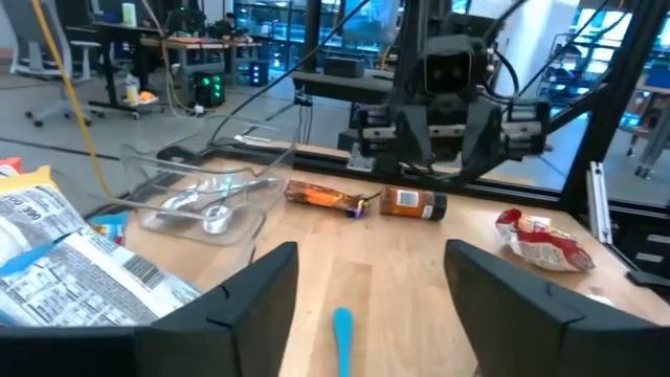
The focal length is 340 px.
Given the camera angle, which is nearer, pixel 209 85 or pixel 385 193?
pixel 385 193

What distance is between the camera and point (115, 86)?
3806 mm

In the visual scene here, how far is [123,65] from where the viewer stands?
3.802 meters

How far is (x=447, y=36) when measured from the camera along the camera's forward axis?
0.338 meters

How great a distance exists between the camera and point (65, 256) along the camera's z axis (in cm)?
23.8

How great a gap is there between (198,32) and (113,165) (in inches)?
97.69

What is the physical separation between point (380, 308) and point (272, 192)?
0.939 ft

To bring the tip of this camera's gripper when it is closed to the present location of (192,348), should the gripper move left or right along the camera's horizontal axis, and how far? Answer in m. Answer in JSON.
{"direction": "left", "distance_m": 0.030}

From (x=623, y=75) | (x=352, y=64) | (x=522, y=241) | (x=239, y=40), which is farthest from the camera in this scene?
(x=239, y=40)

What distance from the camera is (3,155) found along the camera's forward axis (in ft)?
8.399

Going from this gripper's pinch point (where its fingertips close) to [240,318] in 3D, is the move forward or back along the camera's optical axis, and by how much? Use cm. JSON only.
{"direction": "back", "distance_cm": 4.8}

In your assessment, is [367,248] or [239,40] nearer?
[367,248]

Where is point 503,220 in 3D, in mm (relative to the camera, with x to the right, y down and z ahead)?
(229, 40, 468)

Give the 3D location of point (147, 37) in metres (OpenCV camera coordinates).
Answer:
(-2.110, -1.712, 3.718)

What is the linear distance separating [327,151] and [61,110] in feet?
13.248

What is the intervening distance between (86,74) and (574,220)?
14.194 feet

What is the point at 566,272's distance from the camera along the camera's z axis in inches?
17.97

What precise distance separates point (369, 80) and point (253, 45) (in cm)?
464.9

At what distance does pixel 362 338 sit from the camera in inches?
12.47

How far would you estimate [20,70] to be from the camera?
3.082m

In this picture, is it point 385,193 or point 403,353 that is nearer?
point 403,353

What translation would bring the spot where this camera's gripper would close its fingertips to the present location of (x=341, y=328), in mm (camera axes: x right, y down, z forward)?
(-6, 109, 207)

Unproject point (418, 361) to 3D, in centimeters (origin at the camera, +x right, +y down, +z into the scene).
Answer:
(7.2, 15.1, 30.0)

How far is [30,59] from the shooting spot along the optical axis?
3045 mm

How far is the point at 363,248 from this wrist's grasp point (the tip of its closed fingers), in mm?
354

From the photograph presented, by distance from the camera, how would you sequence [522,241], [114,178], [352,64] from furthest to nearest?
1. [114,178]
2. [352,64]
3. [522,241]

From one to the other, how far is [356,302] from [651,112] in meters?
5.177
